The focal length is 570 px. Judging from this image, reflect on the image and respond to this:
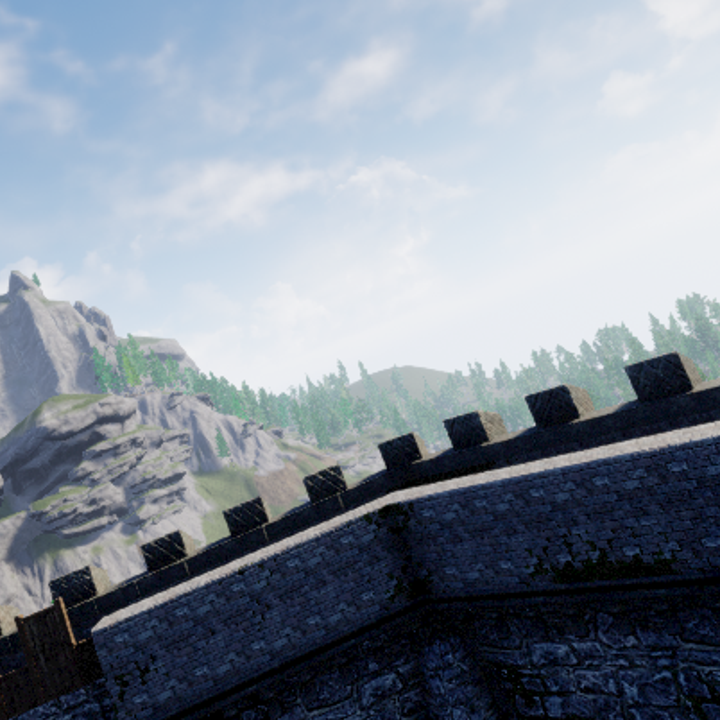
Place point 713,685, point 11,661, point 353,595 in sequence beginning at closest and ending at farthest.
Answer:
point 713,685
point 353,595
point 11,661

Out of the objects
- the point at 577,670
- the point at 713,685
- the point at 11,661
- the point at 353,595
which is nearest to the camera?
the point at 713,685

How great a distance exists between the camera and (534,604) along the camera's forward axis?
1421cm

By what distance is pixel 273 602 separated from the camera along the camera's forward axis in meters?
15.5

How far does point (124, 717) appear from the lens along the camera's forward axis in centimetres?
1498

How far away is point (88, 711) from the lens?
1533 cm

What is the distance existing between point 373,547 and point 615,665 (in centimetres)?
603

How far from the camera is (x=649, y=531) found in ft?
40.2

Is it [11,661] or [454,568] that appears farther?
[11,661]

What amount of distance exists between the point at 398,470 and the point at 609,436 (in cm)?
711

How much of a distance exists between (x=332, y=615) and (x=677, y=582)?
8.18 meters

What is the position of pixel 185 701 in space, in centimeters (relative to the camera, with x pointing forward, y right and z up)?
(1516, -440, -841)

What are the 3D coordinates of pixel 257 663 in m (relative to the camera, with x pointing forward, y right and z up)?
(15.41, -2.66, -7.62)

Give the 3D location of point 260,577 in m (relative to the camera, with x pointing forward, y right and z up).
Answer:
(15.55, -2.63, -5.58)

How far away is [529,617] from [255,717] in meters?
7.52

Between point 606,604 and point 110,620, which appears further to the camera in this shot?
point 110,620

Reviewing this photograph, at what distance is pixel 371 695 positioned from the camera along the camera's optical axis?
1615cm

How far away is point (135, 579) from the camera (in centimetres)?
1921

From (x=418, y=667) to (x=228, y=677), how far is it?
196 inches

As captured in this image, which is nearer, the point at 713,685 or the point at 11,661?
the point at 713,685

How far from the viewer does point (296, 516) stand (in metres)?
19.8

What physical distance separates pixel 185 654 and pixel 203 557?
4.26 meters

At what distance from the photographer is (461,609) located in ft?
50.7
